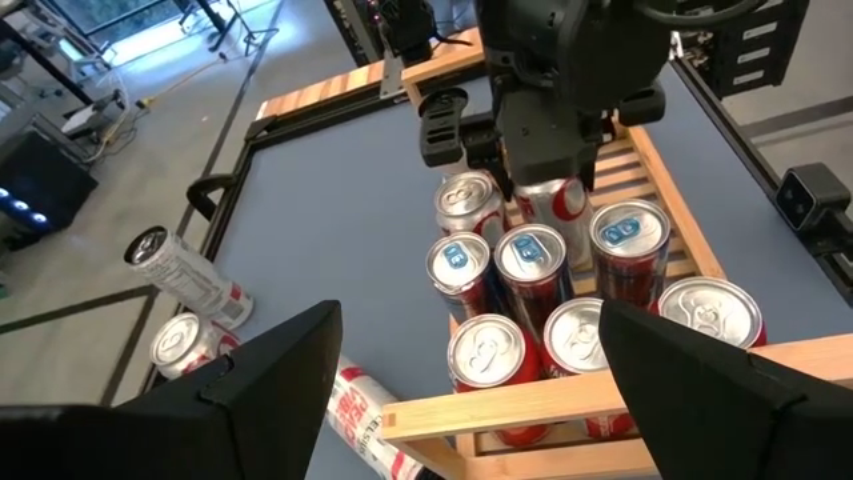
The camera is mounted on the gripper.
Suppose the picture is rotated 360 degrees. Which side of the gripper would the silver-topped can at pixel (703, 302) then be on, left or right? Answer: right
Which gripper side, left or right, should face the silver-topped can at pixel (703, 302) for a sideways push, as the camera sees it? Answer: right
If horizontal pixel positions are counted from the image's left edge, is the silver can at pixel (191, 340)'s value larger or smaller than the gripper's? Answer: smaller
